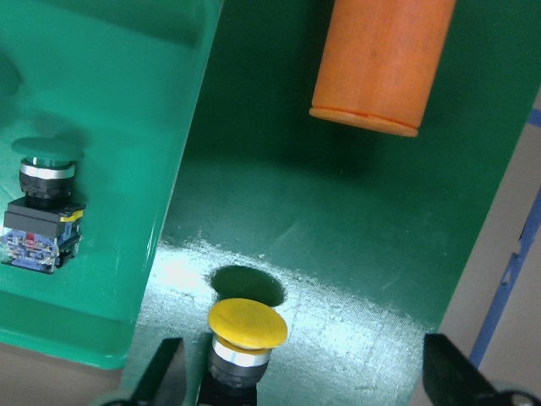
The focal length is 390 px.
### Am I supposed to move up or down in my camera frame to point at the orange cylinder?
Up.

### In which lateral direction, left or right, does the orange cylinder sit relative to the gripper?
Right.

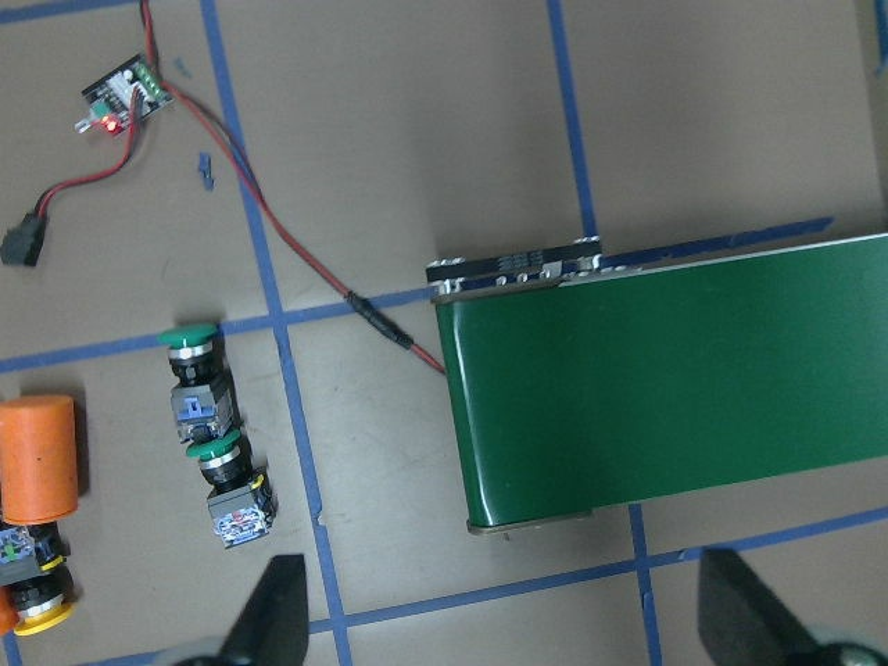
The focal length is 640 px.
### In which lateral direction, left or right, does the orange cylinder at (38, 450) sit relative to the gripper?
Left.

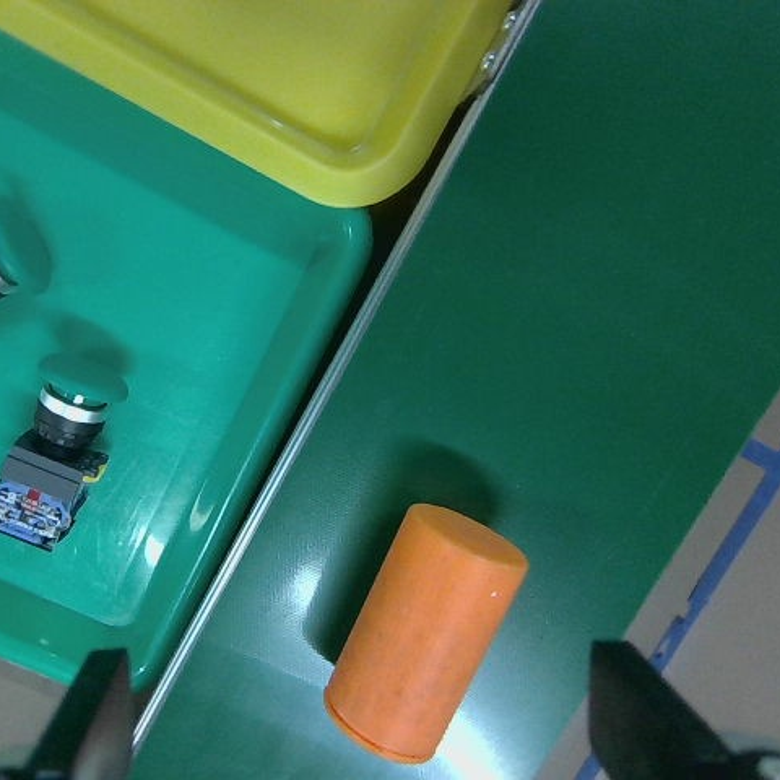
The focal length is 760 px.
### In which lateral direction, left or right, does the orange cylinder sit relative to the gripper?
Right.

